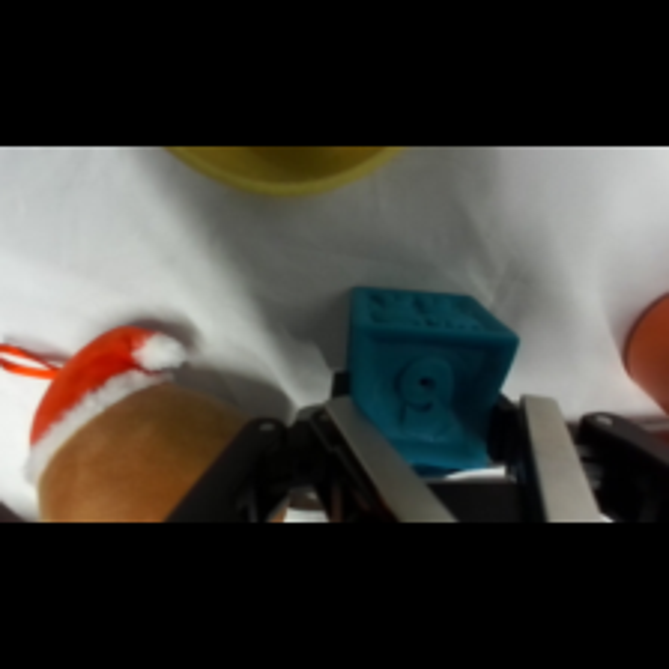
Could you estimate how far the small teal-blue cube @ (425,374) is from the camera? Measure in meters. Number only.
0.121
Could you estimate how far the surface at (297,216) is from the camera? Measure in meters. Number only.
0.152
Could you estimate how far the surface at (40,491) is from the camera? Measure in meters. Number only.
0.137
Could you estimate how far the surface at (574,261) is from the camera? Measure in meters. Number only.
0.152
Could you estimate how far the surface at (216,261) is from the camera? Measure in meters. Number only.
0.161
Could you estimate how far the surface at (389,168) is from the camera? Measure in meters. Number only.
0.144
